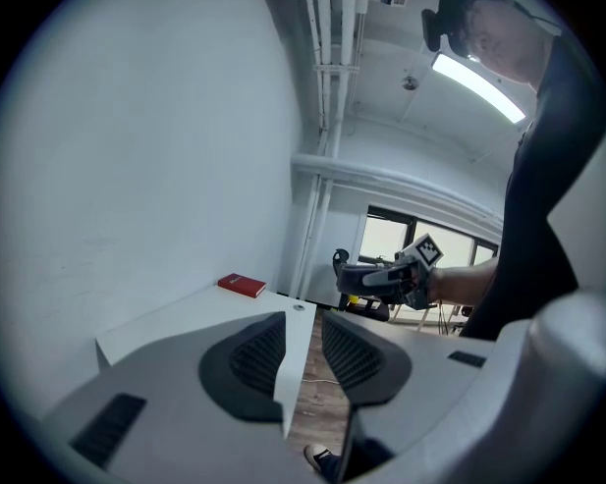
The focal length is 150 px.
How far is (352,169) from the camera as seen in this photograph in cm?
159.4

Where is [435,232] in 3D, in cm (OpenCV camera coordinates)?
(249.6, -18.0, 223.2)

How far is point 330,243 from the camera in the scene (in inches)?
85.28

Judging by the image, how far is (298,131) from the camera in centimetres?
165.4

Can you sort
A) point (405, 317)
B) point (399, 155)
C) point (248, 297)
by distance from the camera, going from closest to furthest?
1. point (248, 297)
2. point (399, 155)
3. point (405, 317)

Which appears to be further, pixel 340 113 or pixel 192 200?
pixel 340 113

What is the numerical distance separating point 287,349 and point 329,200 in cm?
200.9

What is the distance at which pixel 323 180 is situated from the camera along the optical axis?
2037 mm

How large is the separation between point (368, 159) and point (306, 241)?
148.6cm

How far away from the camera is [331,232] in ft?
7.07

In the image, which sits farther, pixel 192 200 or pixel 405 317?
pixel 405 317

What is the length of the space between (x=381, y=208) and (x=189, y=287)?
2587 mm

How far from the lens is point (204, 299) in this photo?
0.61 meters

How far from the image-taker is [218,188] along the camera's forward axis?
0.68 m

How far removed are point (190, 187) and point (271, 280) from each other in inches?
62.41

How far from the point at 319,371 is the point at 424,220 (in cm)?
278.9

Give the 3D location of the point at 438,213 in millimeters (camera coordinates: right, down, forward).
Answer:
(2400, -500, 2051)

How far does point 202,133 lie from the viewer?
1.556ft

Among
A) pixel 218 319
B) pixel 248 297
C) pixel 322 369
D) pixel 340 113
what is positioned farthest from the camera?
pixel 340 113

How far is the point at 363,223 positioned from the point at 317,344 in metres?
1.73

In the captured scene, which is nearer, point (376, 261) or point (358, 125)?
point (358, 125)

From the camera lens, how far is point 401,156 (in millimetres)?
1808

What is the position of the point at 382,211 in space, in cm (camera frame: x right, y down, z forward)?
(132.8, -50.8, 226.8)
